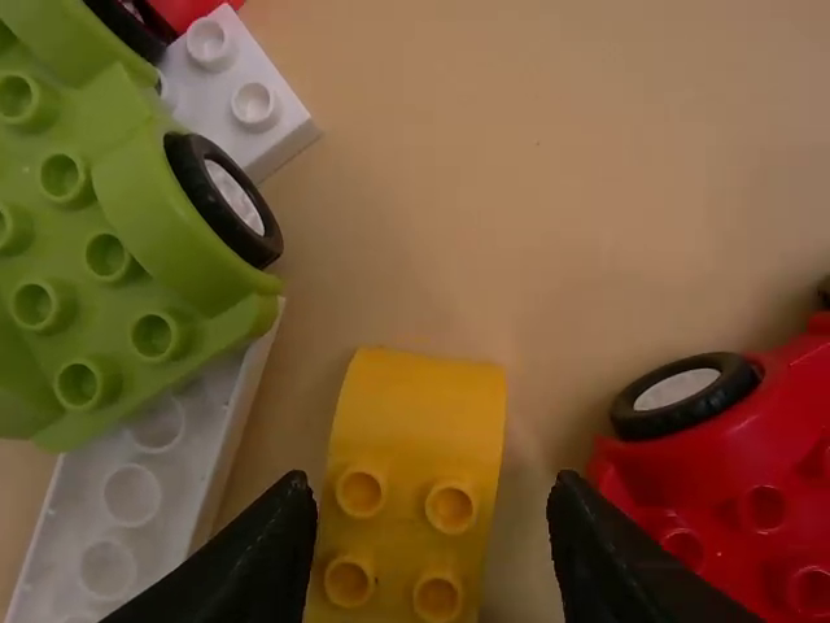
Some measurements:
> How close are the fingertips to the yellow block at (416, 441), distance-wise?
0.013 m
